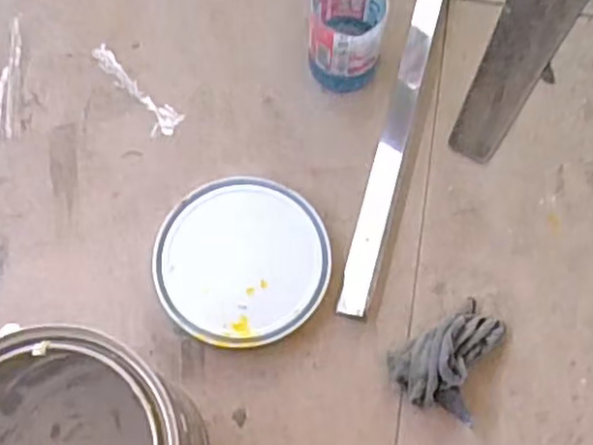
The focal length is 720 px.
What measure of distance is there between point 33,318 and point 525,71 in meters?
0.471

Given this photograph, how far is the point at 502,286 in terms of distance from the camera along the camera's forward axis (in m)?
0.580

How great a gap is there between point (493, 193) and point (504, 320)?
10.8 cm

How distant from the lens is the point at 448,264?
1.928 feet

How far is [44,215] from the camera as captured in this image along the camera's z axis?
23.84 inches

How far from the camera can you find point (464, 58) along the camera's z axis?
64.7 centimetres

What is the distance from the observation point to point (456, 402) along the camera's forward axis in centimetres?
53.6

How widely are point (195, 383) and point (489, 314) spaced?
238 millimetres

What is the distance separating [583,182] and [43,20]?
503 millimetres

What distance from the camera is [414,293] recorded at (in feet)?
1.901

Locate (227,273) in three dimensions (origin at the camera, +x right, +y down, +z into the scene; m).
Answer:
(-0.055, 0.041, 0.576)

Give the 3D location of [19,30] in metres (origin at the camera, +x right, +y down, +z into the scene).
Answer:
(-0.252, -0.175, 0.661)

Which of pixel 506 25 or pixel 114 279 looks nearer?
pixel 114 279

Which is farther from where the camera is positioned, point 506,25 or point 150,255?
point 506,25

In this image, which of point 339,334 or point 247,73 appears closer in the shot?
point 339,334

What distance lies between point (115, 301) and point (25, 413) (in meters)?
0.106

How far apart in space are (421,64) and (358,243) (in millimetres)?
180

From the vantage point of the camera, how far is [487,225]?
1.958 feet

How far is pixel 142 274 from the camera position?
589mm

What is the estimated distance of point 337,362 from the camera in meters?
0.560

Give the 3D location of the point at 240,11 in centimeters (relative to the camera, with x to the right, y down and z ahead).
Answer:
(-5.2, -19.6, 66.9)
